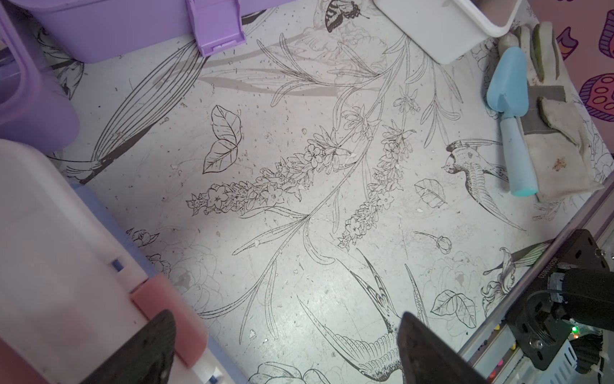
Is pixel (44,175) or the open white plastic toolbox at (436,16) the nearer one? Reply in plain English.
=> That's pixel (44,175).
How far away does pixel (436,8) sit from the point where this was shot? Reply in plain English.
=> It's roughly 28.9 cm from the lens.
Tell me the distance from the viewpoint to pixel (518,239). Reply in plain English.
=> That's 35.1 cm.
